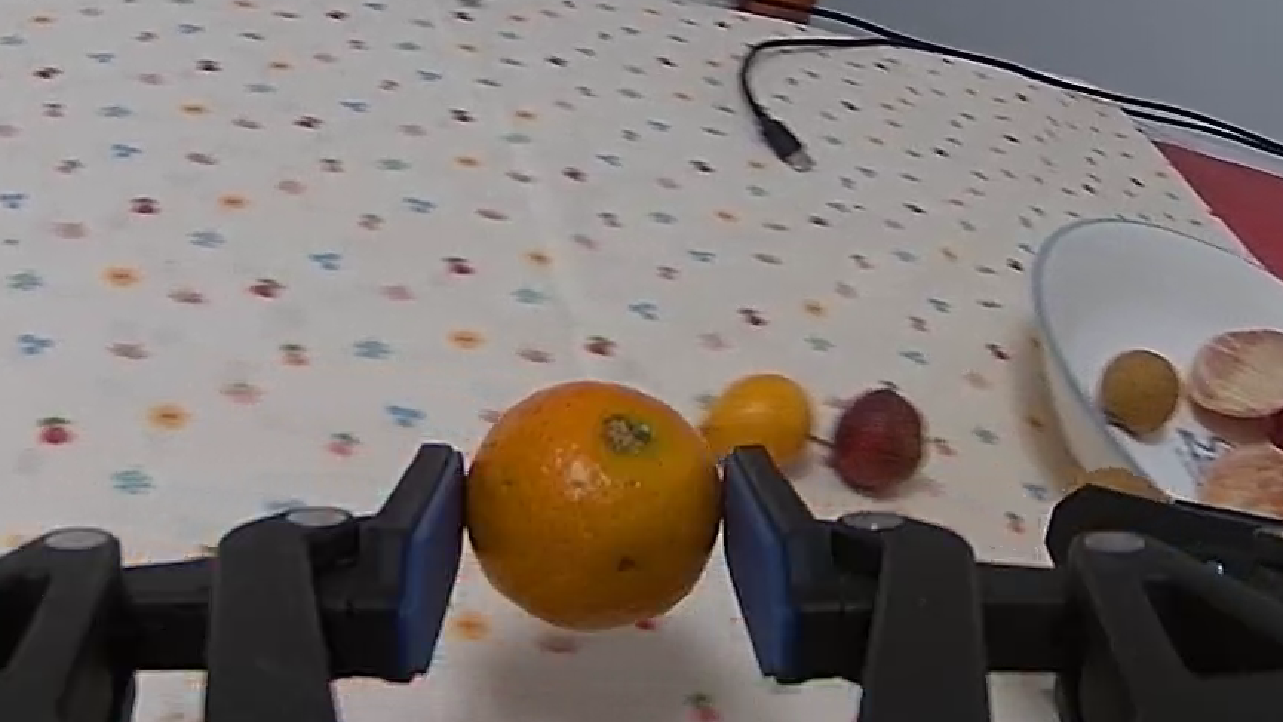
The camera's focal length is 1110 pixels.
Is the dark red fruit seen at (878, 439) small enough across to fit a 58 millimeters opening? Yes.
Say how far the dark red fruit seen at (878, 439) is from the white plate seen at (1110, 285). 149 millimeters.
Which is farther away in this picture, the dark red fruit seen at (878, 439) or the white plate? The white plate.
